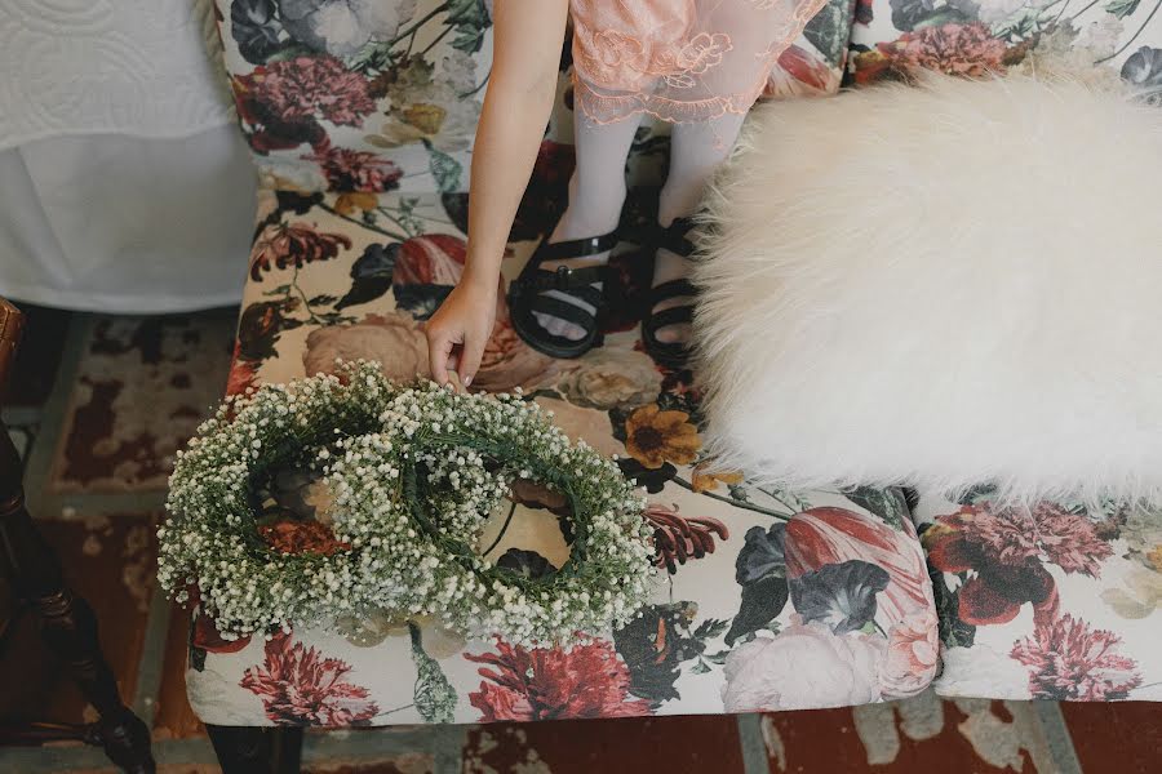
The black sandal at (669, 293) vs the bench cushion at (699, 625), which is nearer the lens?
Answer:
the bench cushion
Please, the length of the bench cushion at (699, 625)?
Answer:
around 53.4 centimeters
